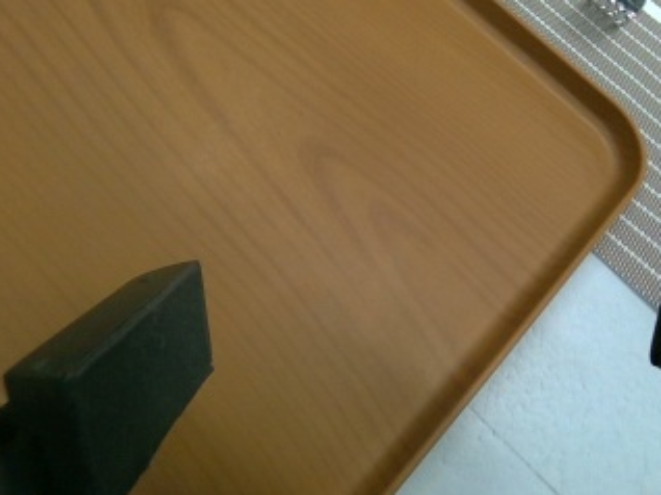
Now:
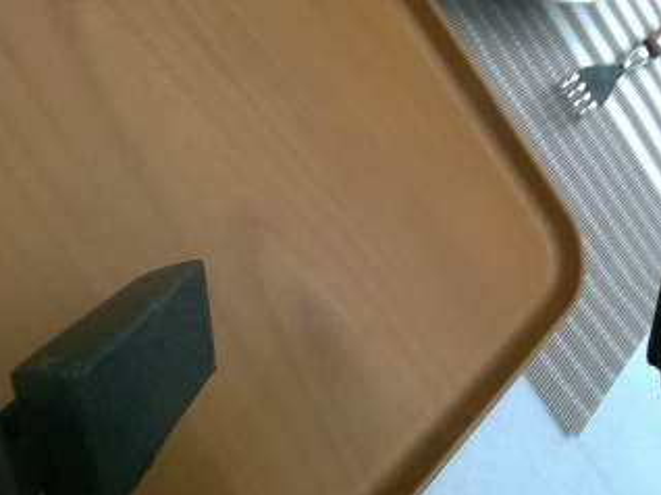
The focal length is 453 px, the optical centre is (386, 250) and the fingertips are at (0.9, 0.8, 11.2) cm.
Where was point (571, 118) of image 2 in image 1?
[607, 29]
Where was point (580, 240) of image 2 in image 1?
[638, 131]
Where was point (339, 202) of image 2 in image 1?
[392, 129]
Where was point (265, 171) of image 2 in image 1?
[324, 113]
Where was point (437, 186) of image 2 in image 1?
[478, 104]
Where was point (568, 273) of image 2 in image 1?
[628, 163]
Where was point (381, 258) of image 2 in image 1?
[436, 169]
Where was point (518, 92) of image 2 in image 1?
[546, 16]
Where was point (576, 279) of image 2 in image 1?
[637, 167]
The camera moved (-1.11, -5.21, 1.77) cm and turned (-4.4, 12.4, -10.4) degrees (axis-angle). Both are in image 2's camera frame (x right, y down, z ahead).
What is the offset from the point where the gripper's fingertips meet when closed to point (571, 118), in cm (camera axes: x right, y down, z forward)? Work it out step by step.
Match in image 1: (607, 29)
Lens distortion: small
Without the rotation = (607, 29) rotated by (4.4, -12.4, 10.4) degrees = (538, 39)
Parallax in y = 39 - 118 = -79 px
Pixels from centre = 39 - 250 = -211 px
Depth = (focal length * move down - pixels from centre * move ahead) / parallax = (453 * (-5.21) - (-211) * 1.77) / (-79) = (-2360.13 - (-373.47)) / (-79) = -1986.66 / (-79) = 25.1 cm
Right of the camera = (x - centre x) * depth / focal length = (571 - 386) * 25.1 / 453 = 10.3 cm
Down from the camera = (y - centre y) * depth / focal length = (118 - 250) * 25.1 / 453 = -7.3 cm
Offset = (right, down, depth) - fingertips = (10.3, -7.3, 25.1) - (0.9, 0.8, 11.2) = (9.4, -8.1, 13.9) cm
Between the fingers? no
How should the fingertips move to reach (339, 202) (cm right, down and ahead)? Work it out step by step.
Match in image 1: (392, 129)
Lens distortion: small
Without the rotation = (392, 129) rotated by (4.4, -12.4, 10.4) degrees = (318, 83)
Parallax in y = 83 - 202 = -119 px
Pixels from centre = 83 - 250 = -167 px
Depth = (focal length * move down - pixels from centre * move ahead) / parallax = (453 * (-5.21) - (-167) * 1.77) / (-119) = (-2360.13 - (-295.59)) / (-119) = -2064.54 / (-119) = 17.3 cm
Right of the camera = (x - centre x) * depth / focal length = (339 - 386) * 17.3 / 453 = -1.8 cm
Down from the camera = (y - centre y) * depth / focal length = (202 - 250) * 17.3 / 453 = -1.8 cm
Offset = (right, down, depth) - fingertips = (-1.8, -1.8, 17.3) - (0.9, 0.8, 11.2) = (-2.7, -2.6, 6.1) cm
Between the fingers? no
